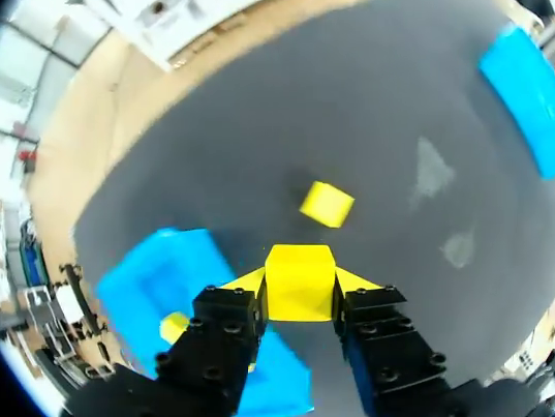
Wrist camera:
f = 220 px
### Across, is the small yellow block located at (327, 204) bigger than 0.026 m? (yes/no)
yes

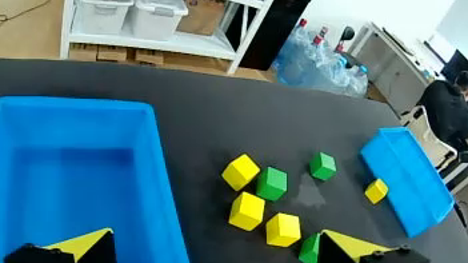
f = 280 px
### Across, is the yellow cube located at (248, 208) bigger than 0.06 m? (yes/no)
no

